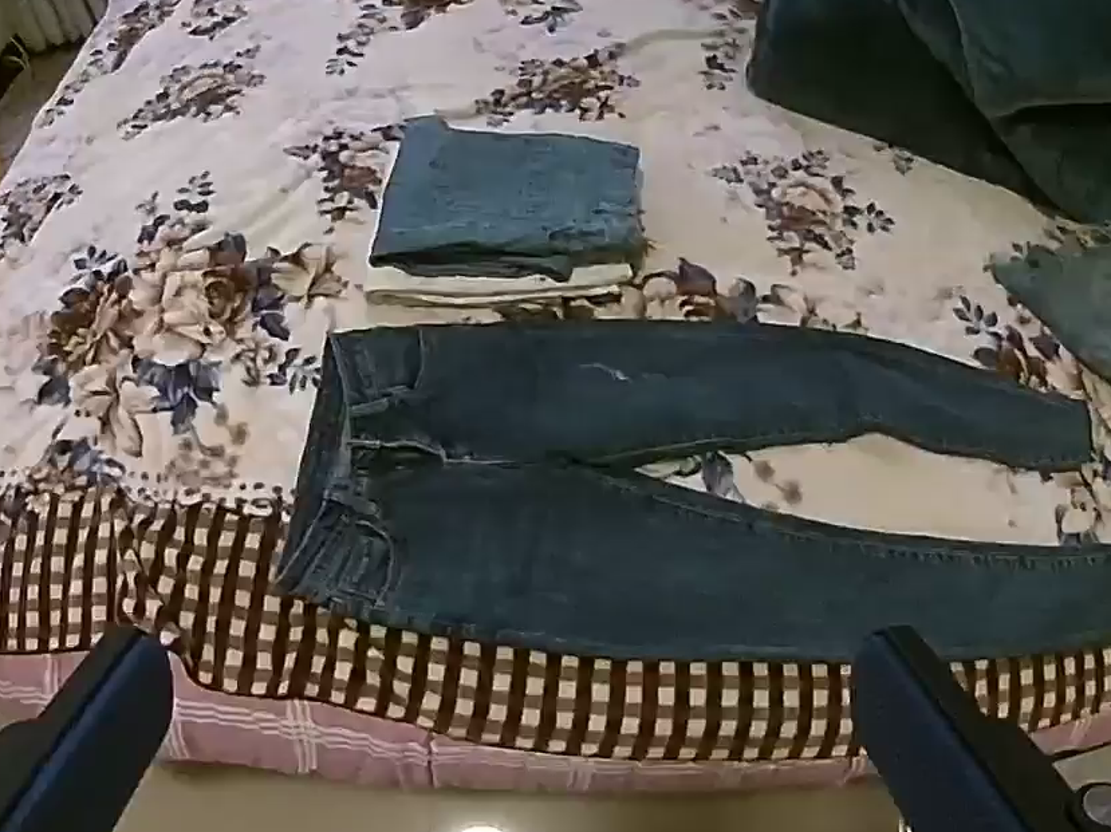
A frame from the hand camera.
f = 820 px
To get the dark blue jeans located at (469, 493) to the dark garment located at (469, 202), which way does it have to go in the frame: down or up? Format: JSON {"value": "up"}
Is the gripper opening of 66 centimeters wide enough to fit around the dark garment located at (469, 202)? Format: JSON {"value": true}
